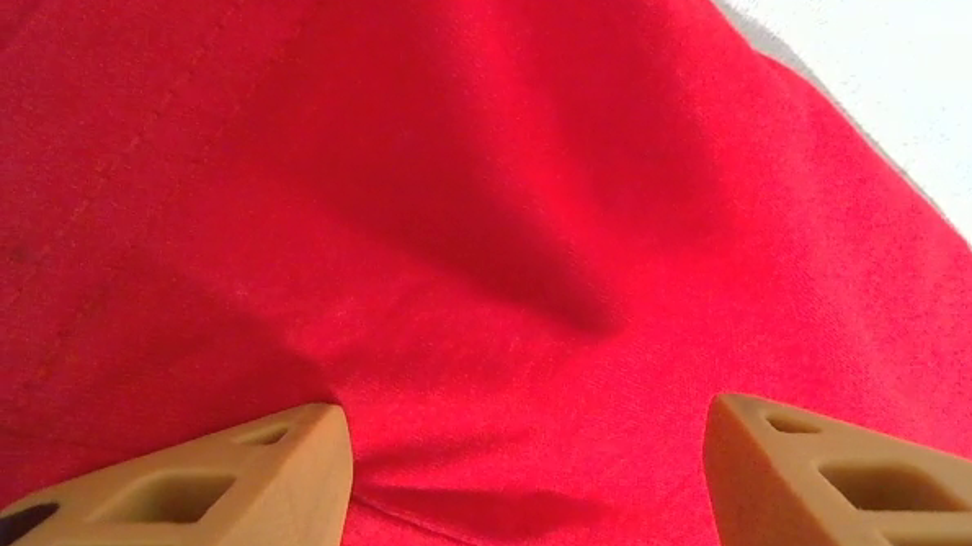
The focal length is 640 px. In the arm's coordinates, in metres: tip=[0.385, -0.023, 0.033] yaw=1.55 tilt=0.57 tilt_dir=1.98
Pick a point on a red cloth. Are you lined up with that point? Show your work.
Red cloth: at (383, 131)
Spot straight below the gripper: (478, 383)
Offset right in the picture ≈ -0.013 m
Offset up in the picture ≈ 0.043 m
Picture right, in the arm's axes = (cos(yaw), sin(yaw)) = (cos(1.55), sin(1.55)) = (0.021, 1.000)
Picture up, in the arm's axes = (-sin(yaw), cos(yaw)) = (-1.000, 0.021)
Move = offset right × picture right + offset up × picture up = -0.013 × (0.021, 1.000) + 0.043 × (-1.000, 0.021) = (-0.043, -0.012) m
New position = tip + move = (0.385, -0.023) + (-0.043, -0.012) = (0.342, -0.035) m
Length of the move = √((-0.043)² + (-0.012)²) = 0.045 m
Lined up (within 0.02 m)? 0.045 ≥ 0.02, so no
